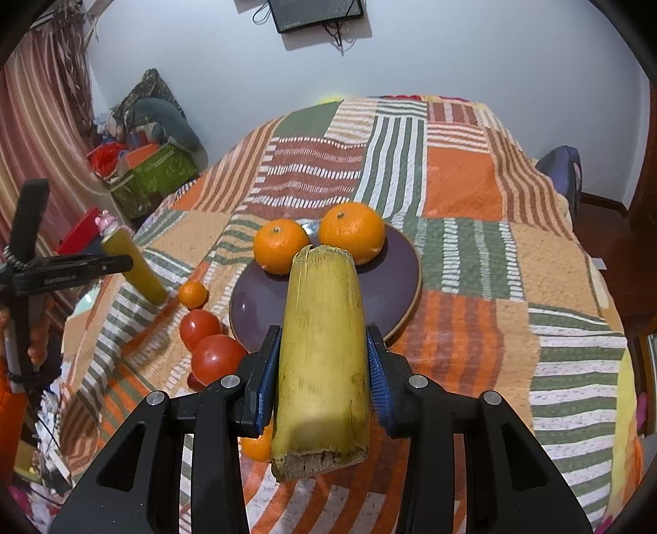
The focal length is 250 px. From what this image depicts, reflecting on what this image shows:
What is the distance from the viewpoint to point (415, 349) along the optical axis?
0.571 feet

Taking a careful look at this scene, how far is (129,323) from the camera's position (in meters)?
0.29

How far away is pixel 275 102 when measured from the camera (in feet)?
3.58

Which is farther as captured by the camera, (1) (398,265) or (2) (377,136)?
(2) (377,136)

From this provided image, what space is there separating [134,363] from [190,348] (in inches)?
3.77

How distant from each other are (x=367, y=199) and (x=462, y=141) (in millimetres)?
226

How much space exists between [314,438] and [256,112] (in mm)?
1461

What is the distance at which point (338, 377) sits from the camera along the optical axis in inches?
3.29

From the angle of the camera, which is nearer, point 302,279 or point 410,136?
point 302,279

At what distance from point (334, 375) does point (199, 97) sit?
63.73 inches

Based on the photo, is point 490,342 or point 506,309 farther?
point 506,309

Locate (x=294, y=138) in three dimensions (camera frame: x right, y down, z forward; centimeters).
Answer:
(-5.0, -25.6, 43.8)

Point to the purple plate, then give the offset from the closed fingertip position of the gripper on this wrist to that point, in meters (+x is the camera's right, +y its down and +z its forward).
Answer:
[386,296], offset (0.055, -0.016, 0.084)

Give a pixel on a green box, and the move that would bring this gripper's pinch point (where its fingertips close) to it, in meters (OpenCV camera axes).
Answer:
(154, 179), offset (-0.951, -0.567, 1.025)

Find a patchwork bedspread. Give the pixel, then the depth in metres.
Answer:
(464, 185), 0.301 metres

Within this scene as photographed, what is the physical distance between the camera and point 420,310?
0.661ft

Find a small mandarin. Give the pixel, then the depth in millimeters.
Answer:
(193, 294), 280 millimeters

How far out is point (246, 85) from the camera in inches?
40.50

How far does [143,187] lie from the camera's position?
1.10 meters

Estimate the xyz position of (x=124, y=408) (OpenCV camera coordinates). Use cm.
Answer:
(-20.1, 13.9, 17.2)

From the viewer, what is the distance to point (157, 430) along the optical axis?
0.161 feet
